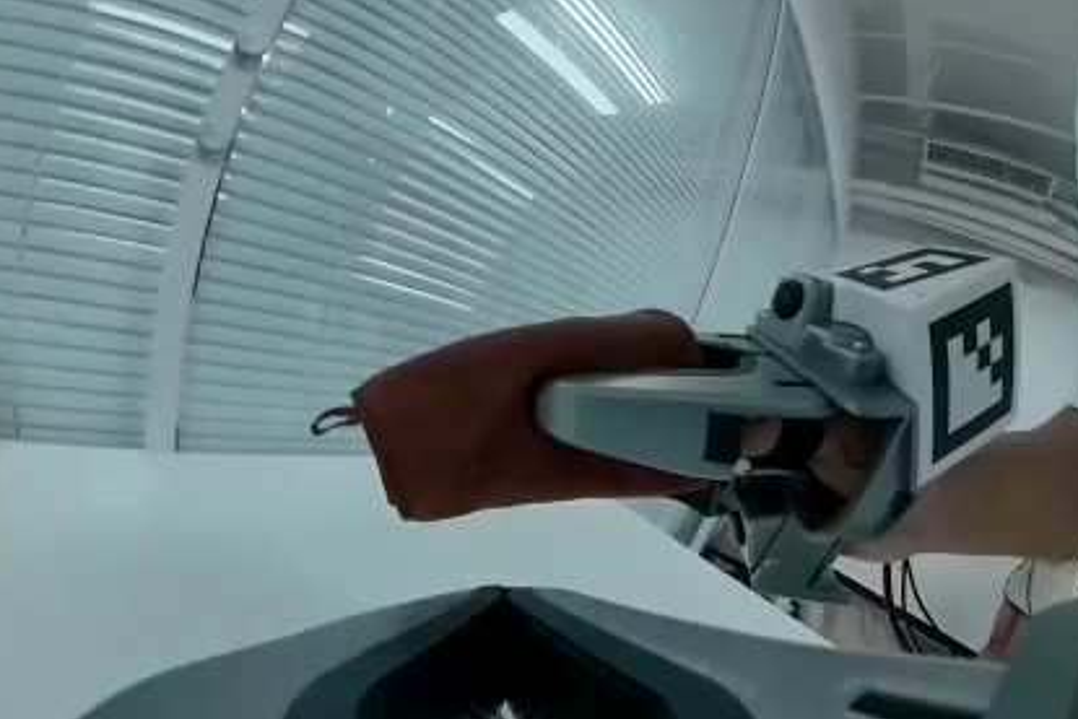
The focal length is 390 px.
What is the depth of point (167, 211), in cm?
27.2
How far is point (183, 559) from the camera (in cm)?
23.6
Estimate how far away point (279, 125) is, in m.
0.32
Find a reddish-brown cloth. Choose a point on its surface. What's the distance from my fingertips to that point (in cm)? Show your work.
Where the fingertips would meet: pixel (539, 581), depth ≈ 11.0 cm
Reddish-brown cloth: pixel (455, 437), depth ≈ 14.0 cm
Forward = object depth - fingertip depth = 14.0 - 11.0 = 3.0 cm
Right of the fingertips ≈ -2.9 cm
Down from the fingertips ≈ -4.1 cm
Straight-line distance = sqrt(forward^2 + right^2 + down^2) = sqrt(3.0^2 + (-2.9)^2 + (-4.1)^2) = 5.8 cm
